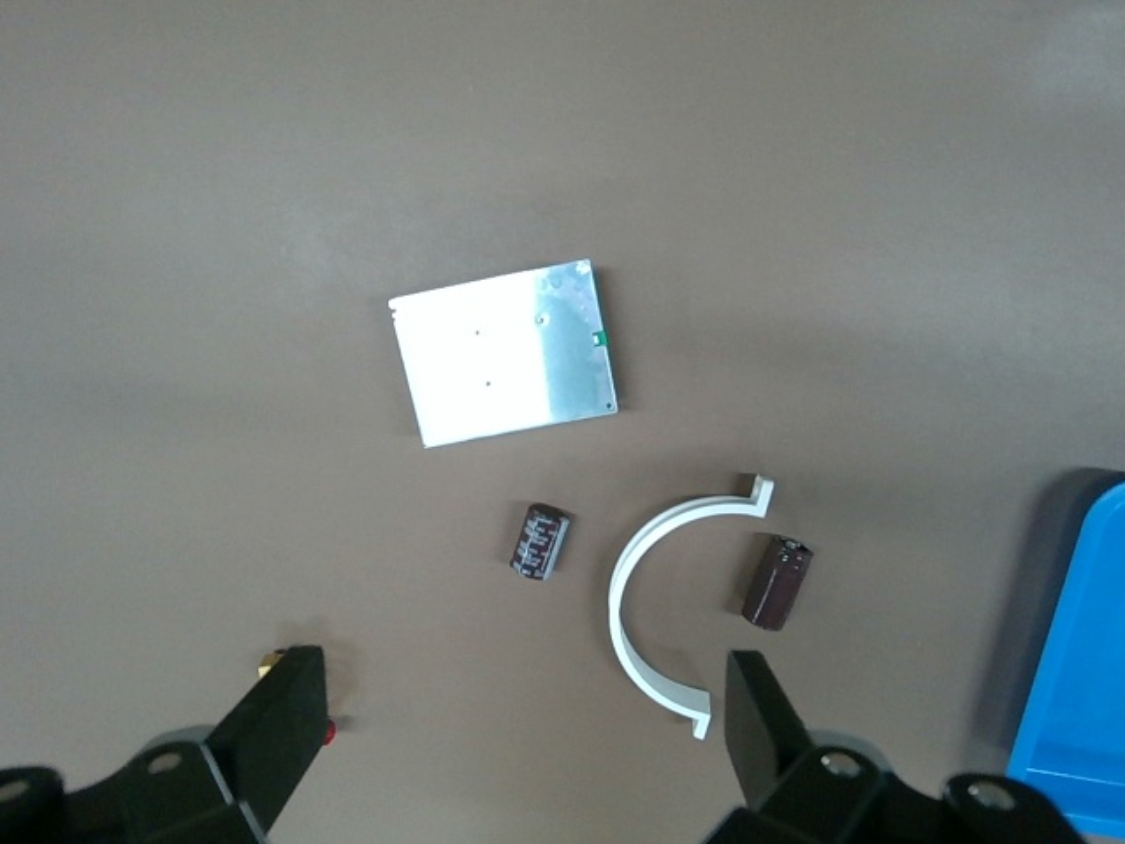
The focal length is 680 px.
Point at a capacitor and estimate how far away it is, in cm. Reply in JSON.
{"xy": [542, 540], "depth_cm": 46.7}
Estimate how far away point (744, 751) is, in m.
0.134
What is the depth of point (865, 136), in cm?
43.5
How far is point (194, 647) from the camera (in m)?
0.526
